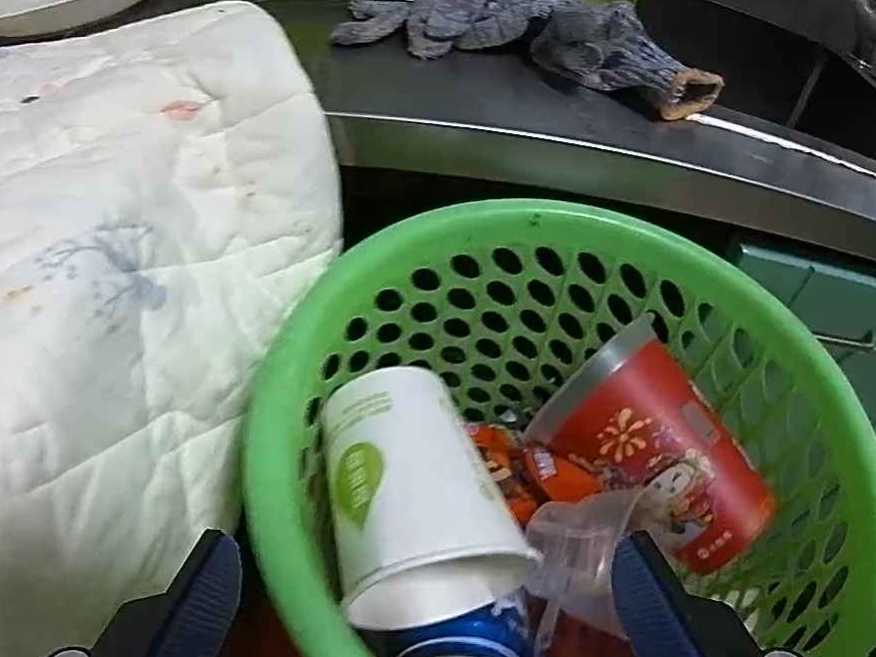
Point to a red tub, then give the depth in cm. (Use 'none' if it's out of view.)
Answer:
(663, 460), 26 cm
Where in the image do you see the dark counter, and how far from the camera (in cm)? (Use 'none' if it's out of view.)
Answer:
(523, 104), 31 cm
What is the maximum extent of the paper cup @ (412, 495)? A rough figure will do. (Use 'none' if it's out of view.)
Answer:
10 cm
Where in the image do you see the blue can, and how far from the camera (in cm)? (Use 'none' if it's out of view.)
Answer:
(468, 650), 23 cm
